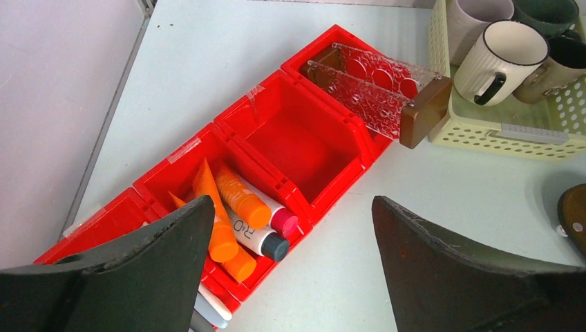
Operator: For my lab report, what is the width of the orange toothpaste tube at column 240, row 198? I need it in cm.
Robot: In reality, the orange toothpaste tube at column 240, row 198 is 2.8 centimetres wide.
Operator: Depth reading at the orange toothpaste tube at column 240, row 198? I need it in cm.
Robot: Measured from the camera, the orange toothpaste tube at column 240, row 198 is 32.7 centimetres away.
